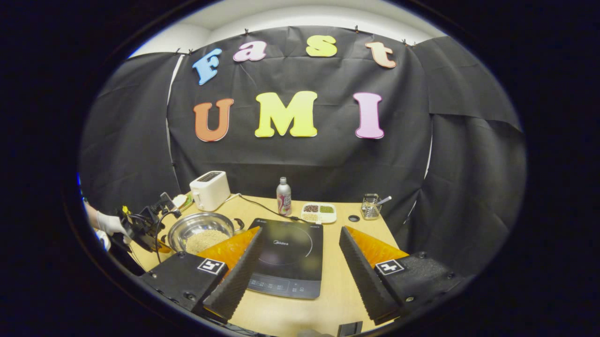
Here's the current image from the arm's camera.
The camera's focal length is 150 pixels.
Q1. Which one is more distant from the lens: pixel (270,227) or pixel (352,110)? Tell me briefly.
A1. Pixel (352,110) is further away.

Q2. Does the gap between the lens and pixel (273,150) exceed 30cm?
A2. yes

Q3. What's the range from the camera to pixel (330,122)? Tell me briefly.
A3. Approximately 76.2cm.

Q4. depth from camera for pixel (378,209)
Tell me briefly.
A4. Around 57.2cm.

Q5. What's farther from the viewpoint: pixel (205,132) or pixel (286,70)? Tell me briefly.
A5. That would be pixel (205,132).

